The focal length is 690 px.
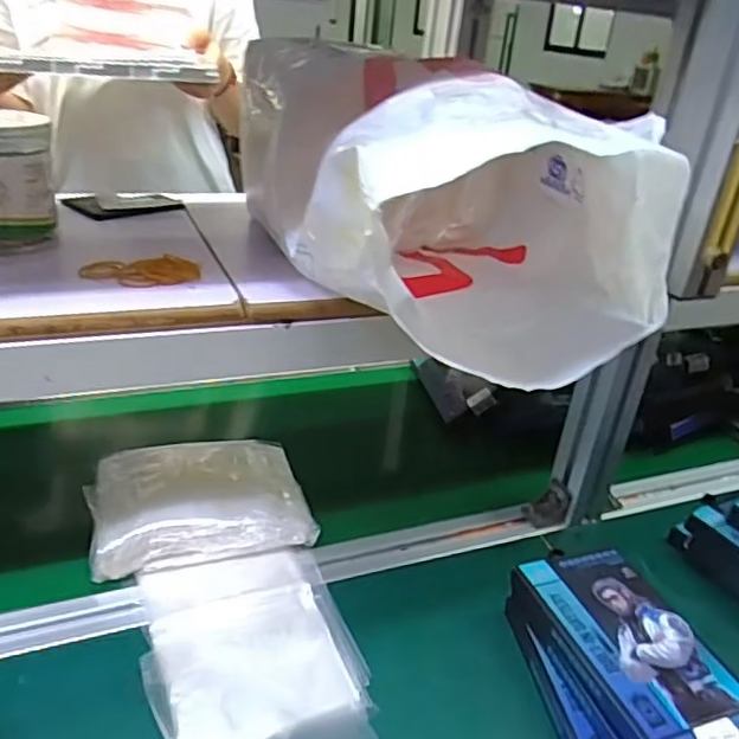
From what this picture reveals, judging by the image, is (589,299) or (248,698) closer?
(248,698)

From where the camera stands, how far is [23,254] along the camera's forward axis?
51.6cm

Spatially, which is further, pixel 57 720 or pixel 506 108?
pixel 57 720

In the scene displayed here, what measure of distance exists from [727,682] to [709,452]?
1.308ft

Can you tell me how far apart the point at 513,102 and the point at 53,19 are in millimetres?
836

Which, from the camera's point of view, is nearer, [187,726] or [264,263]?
[187,726]

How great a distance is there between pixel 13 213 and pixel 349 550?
377 mm

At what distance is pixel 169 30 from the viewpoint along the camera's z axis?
100.8 centimetres

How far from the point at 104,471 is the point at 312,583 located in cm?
21.0

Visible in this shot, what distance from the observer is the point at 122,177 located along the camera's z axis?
1.075 m

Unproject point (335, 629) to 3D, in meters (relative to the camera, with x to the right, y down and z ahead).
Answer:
(-0.025, 0.195, 0.515)

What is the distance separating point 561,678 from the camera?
47.8cm

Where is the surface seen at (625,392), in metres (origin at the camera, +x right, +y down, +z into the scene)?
(0.222, 0.020, 0.595)

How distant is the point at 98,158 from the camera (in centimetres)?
105.1

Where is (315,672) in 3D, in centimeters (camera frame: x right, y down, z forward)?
(-3.8, 21.1, 47.9)

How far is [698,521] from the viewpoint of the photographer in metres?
0.603

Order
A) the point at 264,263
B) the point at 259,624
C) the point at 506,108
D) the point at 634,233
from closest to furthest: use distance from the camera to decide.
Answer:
1. the point at 506,108
2. the point at 634,233
3. the point at 259,624
4. the point at 264,263

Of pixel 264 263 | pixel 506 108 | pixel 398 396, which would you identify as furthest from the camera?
pixel 398 396

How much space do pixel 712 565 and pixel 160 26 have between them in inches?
38.91

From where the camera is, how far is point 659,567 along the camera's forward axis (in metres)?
0.631

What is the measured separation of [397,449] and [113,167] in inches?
24.32

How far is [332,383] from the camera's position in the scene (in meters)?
0.907

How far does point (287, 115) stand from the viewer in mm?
499
